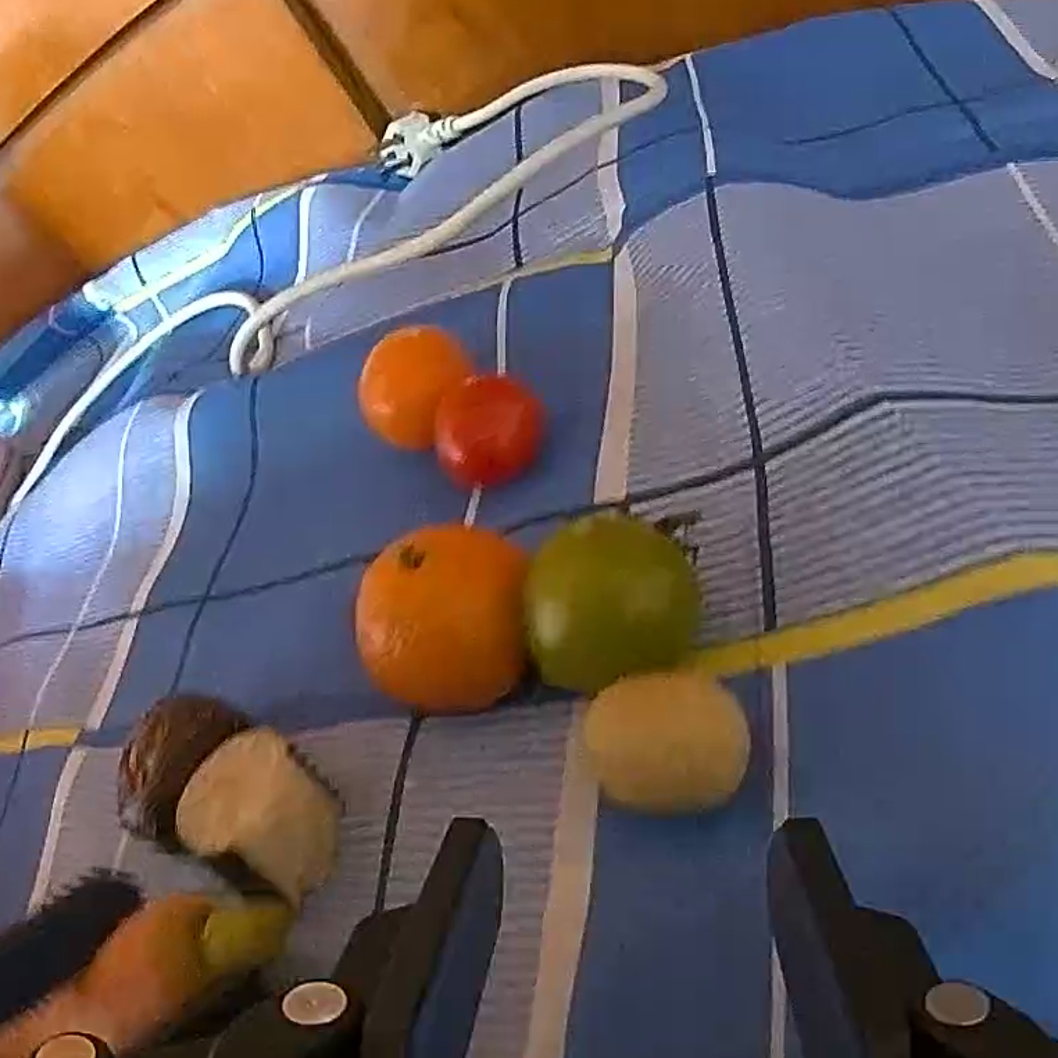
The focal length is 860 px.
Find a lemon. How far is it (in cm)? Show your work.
Position in the image: (667, 742)
Edges: (582, 751), (751, 736)
Apparent size = √((751 - 582)² + (751 - 736)²) = 170 px
Actual size ≈ 2.8 cm
Depth = focal length · actual size / apparent size = 860 · 2.8 / 170 = 14.2 cm
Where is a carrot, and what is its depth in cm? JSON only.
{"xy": [139, 971], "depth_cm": 12.7}
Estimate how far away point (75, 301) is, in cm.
41.4
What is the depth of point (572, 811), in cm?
15.4
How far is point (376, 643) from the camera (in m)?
0.167
